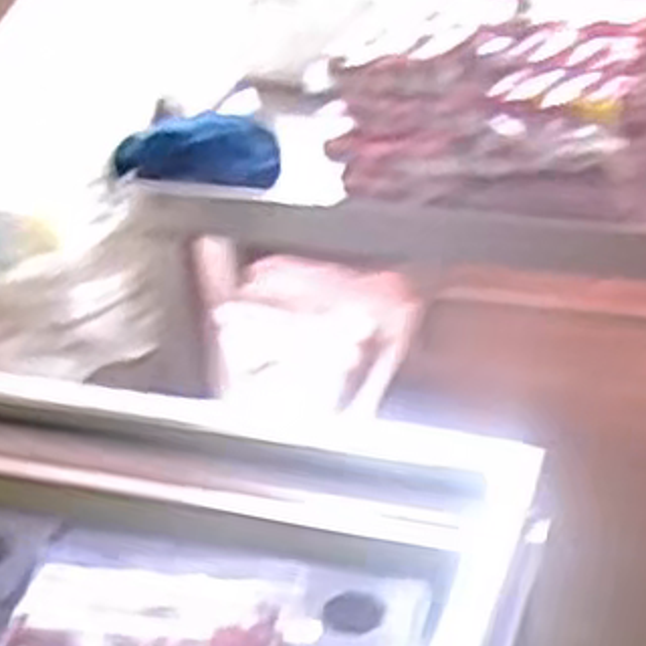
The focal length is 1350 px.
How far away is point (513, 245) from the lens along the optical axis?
2.73 meters

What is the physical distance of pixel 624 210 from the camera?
1138mm

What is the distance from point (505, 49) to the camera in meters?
1.26

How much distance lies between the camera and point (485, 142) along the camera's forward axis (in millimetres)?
1158

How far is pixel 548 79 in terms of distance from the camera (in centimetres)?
120.6

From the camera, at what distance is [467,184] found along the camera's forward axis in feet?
3.85

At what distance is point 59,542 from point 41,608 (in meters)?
0.20

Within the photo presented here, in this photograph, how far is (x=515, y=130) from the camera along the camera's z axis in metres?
1.14

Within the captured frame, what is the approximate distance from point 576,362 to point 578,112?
5.573 feet

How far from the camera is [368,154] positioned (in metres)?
1.20

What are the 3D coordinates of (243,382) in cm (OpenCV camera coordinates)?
(-12.0, 9.0, 202.4)

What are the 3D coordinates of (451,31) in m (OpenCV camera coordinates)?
(0.114, -0.259, 1.221)

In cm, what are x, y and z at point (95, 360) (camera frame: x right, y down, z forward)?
(-28.8, 4.8, 169.8)

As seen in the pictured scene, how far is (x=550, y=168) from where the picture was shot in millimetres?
1133

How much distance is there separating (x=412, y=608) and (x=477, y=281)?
6.591 ft
